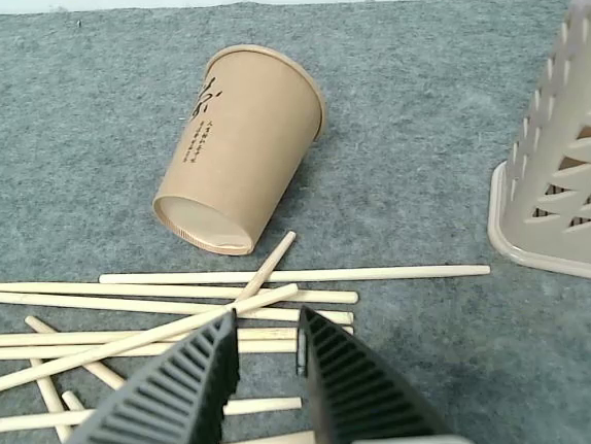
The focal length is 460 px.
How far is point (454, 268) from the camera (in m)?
0.21
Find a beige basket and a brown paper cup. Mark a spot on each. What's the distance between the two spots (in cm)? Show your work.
Beige basket: at (565, 191), depth: about 17.5 cm
Brown paper cup: at (239, 149), depth: about 20.6 cm
Difference in the image plane: about 12.7 cm
Depth difference = 20.6 - 17.5 = 3.1 cm
Total distance = sqrt(difference in the image plane^2 + depth difference^2) = sqrt(12.7^2 + 3.1^2) = 13.1 cm
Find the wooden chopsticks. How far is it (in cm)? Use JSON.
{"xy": [269, 275], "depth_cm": 22.0}
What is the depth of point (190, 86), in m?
0.32
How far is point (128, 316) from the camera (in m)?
0.22
